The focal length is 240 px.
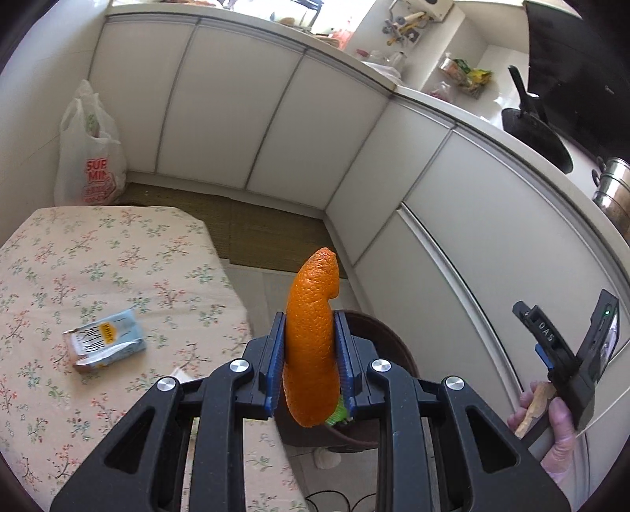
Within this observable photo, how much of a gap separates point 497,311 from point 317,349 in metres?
0.529

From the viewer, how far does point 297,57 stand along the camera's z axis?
0.640 metres

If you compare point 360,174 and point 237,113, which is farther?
point 360,174

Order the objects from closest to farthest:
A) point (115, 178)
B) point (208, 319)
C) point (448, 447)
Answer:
point (448, 447), point (208, 319), point (115, 178)

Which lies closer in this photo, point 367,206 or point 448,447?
point 448,447

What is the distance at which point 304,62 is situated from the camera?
2.163 feet

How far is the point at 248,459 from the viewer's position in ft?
0.732

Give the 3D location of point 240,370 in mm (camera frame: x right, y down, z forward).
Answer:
(-23, 36, 72)

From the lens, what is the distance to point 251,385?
70 mm

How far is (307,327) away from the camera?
10.4 centimetres

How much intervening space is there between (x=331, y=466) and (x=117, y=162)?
3.865 feet

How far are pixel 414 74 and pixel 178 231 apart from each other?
4.940ft

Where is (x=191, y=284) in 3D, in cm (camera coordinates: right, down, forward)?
(-20.4, 4.0, 38.1)

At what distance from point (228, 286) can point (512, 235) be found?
613 millimetres

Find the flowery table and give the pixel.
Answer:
(79, 268)

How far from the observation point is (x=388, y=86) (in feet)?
2.496

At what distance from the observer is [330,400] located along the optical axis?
98 mm

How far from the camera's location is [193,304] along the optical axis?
0.355 m
